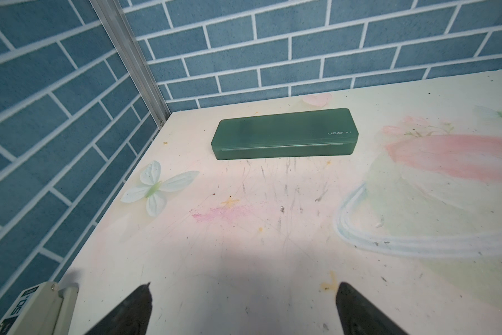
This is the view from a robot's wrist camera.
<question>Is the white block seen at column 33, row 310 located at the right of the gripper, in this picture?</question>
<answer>No</answer>
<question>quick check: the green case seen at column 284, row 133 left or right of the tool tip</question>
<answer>right</answer>
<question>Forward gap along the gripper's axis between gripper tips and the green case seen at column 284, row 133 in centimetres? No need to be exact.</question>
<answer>20</answer>
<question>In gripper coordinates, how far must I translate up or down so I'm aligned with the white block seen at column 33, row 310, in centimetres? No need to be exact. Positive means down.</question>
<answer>8</answer>
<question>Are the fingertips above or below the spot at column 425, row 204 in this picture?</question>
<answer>Below</answer>
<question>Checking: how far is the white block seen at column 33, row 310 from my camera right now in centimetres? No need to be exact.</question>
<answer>16</answer>
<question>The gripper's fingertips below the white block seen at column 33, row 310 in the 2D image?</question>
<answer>No</answer>
